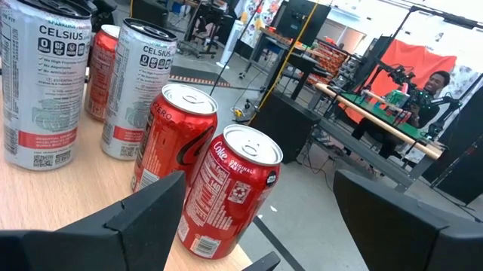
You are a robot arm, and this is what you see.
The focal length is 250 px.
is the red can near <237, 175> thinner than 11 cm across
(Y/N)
Y
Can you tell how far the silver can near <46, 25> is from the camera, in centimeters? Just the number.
16.8
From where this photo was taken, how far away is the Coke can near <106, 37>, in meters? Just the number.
0.308
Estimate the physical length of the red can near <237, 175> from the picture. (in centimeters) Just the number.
12.5
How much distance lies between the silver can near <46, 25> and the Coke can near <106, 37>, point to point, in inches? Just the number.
6.0
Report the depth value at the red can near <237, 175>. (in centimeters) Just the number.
18.2
